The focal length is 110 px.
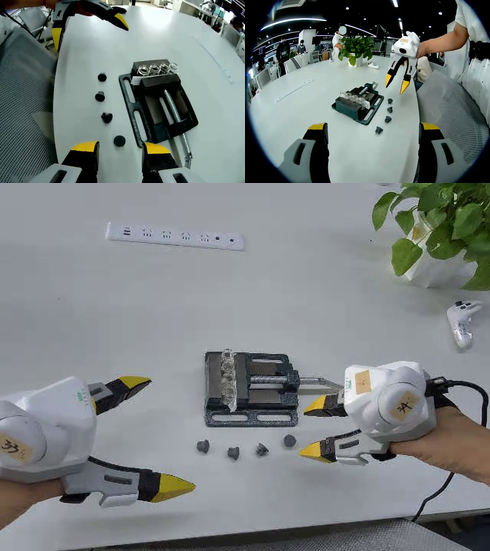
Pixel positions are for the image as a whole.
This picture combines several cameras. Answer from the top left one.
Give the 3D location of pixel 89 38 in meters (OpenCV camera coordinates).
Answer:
(-0.108, -0.179, 0.315)

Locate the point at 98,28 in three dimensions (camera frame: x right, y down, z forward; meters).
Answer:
(-0.089, -0.242, 0.354)

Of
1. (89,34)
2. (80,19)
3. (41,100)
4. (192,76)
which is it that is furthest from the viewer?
(80,19)

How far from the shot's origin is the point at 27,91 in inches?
6.36

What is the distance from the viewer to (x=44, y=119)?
7.00 inches

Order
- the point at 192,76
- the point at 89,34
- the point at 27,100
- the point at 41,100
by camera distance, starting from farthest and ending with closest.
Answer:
the point at 89,34, the point at 192,76, the point at 41,100, the point at 27,100

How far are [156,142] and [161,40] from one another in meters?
0.332

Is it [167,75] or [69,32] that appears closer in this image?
[167,75]

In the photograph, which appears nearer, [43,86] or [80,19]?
[43,86]

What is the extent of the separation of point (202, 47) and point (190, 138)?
42.1 cm

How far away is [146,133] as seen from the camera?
17.1cm

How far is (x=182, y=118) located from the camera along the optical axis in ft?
0.532

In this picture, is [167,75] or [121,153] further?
[167,75]

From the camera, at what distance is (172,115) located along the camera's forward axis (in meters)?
0.161

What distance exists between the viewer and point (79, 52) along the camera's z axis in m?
0.274

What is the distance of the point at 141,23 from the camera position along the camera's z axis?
1.310ft

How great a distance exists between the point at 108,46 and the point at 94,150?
0.908 feet

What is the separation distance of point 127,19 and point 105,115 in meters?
0.448

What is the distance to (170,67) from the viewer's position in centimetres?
19.0

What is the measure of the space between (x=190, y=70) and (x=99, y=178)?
340mm

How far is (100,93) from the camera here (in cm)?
19.8

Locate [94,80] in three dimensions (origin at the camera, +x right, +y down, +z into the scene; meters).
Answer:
(-0.061, -0.024, 0.227)

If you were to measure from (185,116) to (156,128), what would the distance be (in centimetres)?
6.1
